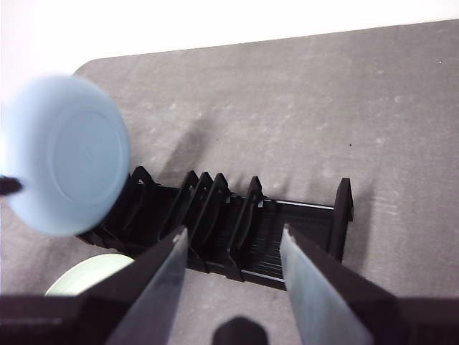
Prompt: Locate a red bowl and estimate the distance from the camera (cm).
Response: This image doesn't seem to have a red bowl in it.

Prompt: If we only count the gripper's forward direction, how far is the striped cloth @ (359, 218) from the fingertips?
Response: I can't find the striped cloth in this picture.

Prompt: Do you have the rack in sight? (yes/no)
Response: Yes

